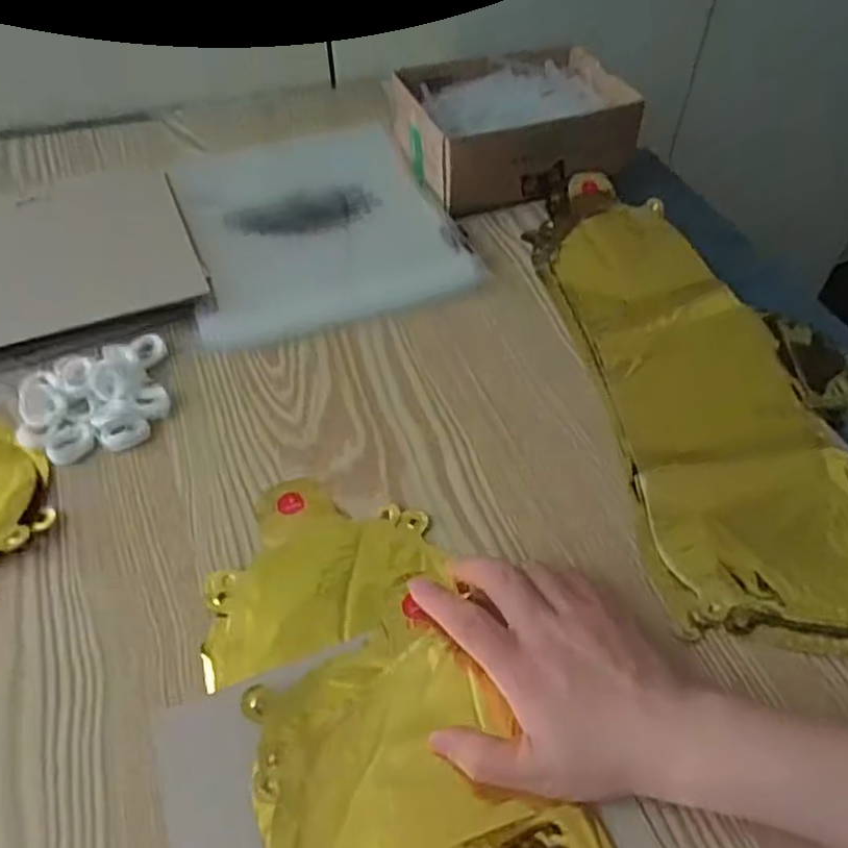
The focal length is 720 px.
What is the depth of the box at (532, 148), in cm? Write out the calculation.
Edges: (396, 139), (645, 104)
True size ≈ 22.0 cm
Apparent size = √((645 − 396)² + (139 − 104)²) = 251 px
Distance from the camera = focal length × true size / apparent size = 720 × 22.0 / 251 = 63.1 cm
